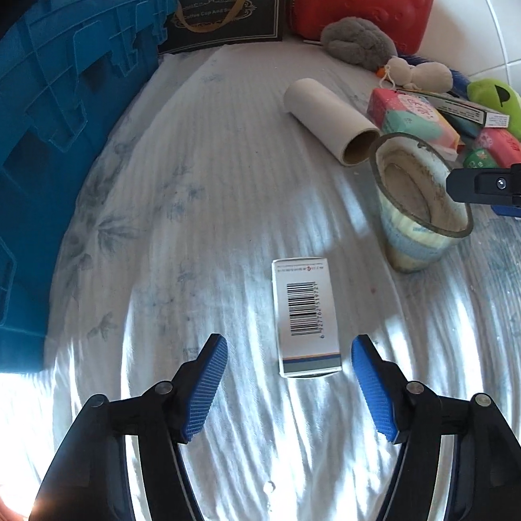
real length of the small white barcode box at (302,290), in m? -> It's about 0.060 m long.
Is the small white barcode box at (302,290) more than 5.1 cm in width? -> No.
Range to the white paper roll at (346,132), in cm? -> Maybe 17.0 cm.
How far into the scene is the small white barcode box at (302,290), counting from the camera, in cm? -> 12.3 cm from the camera.
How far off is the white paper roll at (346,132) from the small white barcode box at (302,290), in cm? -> 13.4 cm or so.
